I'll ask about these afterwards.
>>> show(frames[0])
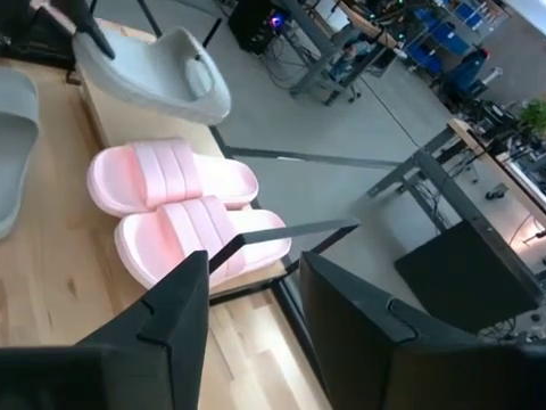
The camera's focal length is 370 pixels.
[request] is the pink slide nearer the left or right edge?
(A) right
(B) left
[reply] B
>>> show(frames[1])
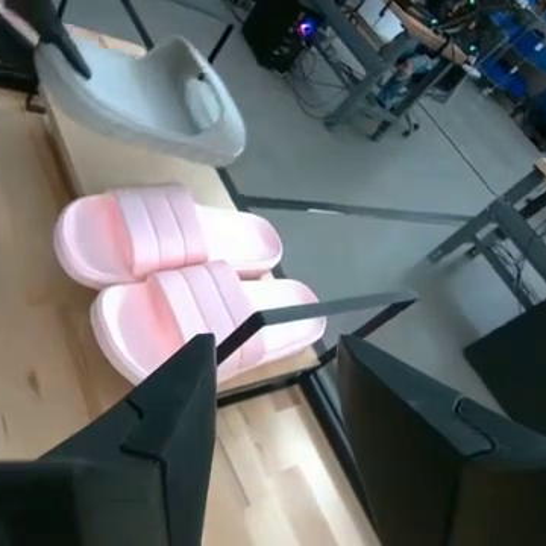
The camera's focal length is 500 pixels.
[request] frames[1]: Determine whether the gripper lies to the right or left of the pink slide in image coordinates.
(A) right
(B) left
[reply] A
